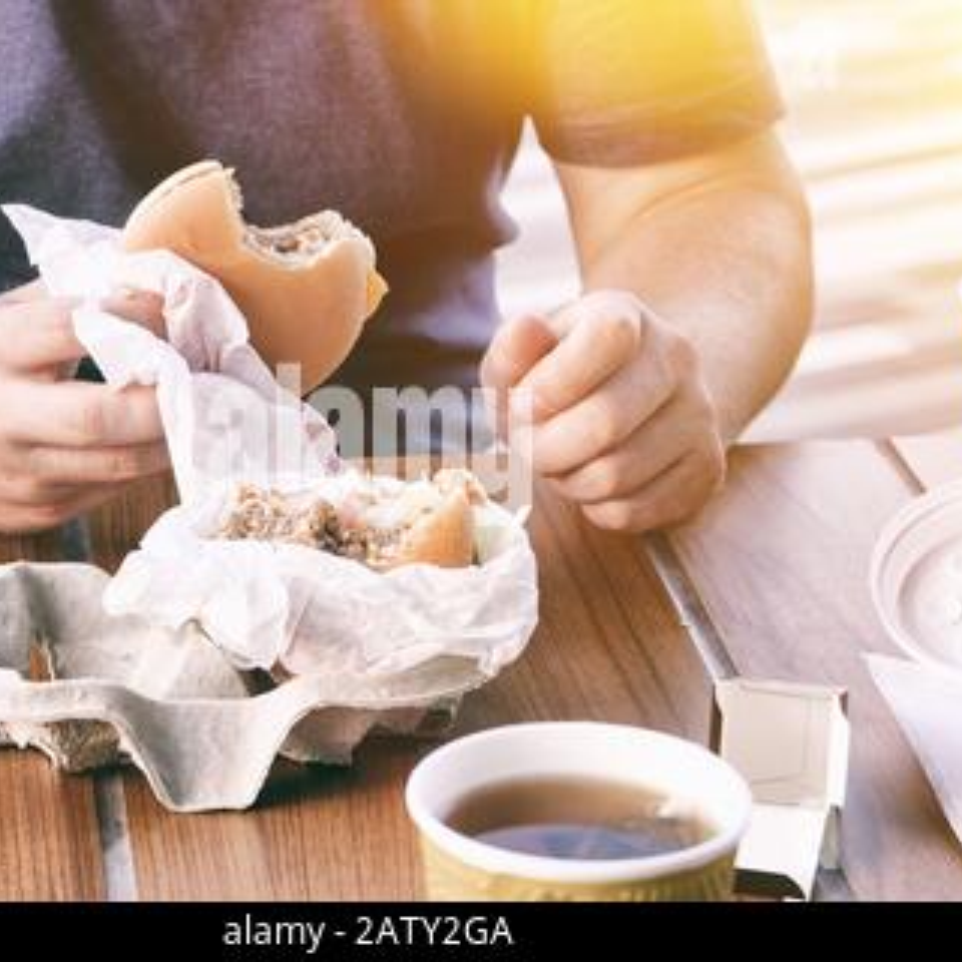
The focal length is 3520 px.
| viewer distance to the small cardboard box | 44.0 inches |
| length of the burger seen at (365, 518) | 3.2 inches |
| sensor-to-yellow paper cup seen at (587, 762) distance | 40.4 inches |
